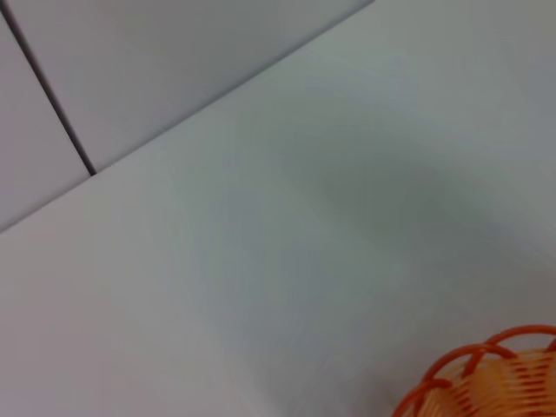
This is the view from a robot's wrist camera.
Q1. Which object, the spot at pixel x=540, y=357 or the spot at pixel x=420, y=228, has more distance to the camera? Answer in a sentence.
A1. Given the spot at pixel x=540, y=357 and the spot at pixel x=420, y=228, the farther one from the lens is the spot at pixel x=420, y=228.

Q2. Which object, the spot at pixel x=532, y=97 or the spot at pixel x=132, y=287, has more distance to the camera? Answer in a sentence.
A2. Given the spot at pixel x=532, y=97 and the spot at pixel x=132, y=287, the farther one from the lens is the spot at pixel x=532, y=97.

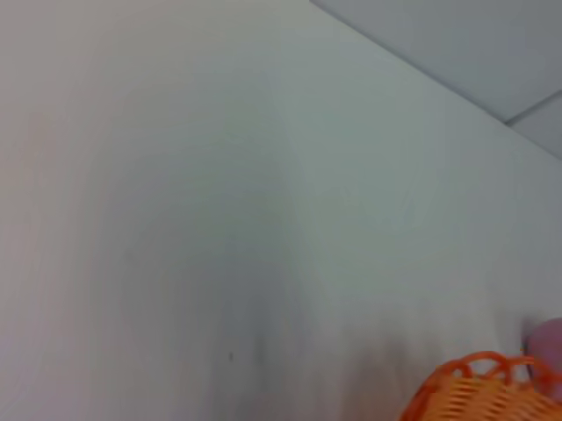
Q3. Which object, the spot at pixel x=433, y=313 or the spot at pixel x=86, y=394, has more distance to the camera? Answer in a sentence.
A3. Given the spot at pixel x=433, y=313 and the spot at pixel x=86, y=394, the farther one from the lens is the spot at pixel x=433, y=313.

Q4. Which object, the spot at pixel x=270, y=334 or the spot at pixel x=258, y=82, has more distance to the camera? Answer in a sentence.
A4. Given the spot at pixel x=270, y=334 and the spot at pixel x=258, y=82, the farther one from the lens is the spot at pixel x=258, y=82.

